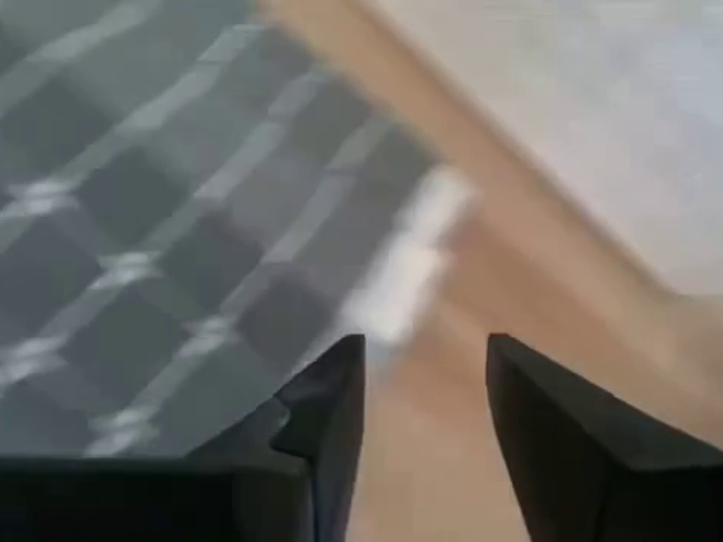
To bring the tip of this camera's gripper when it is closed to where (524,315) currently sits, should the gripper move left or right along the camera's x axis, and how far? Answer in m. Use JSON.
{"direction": "right", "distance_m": 0.049}

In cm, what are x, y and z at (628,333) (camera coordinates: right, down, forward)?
(11.8, 2.8, 20.8)

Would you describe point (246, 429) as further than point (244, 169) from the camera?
No

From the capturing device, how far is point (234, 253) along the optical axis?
167 millimetres

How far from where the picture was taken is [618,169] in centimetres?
19.1

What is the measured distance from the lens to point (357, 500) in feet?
0.513

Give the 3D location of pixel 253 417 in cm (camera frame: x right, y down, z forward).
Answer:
(-1.4, 2.0, 6.6)

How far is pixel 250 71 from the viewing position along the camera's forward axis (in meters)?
0.187

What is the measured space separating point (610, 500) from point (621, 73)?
147 millimetres

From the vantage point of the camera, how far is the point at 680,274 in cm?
21.5

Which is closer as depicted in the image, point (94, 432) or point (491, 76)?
point (94, 432)

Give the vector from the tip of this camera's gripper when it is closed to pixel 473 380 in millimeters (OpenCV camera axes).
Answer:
(25, 22, 72)

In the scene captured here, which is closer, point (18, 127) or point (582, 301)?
point (18, 127)

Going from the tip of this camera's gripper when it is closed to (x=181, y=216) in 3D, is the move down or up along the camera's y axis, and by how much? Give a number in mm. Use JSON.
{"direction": "up", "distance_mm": 37}

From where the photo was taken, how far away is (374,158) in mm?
193

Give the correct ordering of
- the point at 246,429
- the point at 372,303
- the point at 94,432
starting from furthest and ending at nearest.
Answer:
the point at 372,303
the point at 94,432
the point at 246,429

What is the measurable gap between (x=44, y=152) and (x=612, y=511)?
0.177 metres

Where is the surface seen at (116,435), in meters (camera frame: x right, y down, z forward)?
(-0.069, 0.047, 0.142)

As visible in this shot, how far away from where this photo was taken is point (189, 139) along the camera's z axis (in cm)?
17.3

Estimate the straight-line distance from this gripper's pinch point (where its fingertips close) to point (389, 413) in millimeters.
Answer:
67

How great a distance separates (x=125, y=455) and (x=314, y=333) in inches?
2.56

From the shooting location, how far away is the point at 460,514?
0.165 metres

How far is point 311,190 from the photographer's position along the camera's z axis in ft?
0.596

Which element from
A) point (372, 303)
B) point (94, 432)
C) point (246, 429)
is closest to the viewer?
point (246, 429)

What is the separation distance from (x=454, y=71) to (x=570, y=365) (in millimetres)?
135

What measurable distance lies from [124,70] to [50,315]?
0.286ft

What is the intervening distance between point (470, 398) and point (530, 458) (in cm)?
9.7
